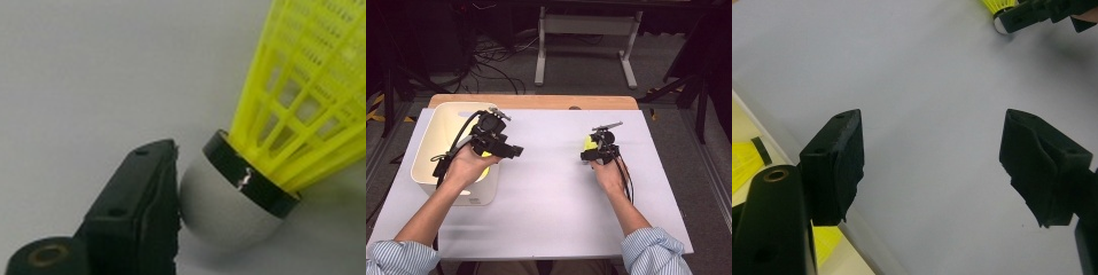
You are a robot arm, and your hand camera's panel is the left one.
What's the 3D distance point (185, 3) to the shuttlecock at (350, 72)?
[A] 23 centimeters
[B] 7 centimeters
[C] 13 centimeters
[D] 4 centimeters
[B] 7 centimeters
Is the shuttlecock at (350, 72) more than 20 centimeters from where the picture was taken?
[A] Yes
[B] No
[B] No
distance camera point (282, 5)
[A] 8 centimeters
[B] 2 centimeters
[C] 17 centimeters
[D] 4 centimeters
[A] 8 centimeters
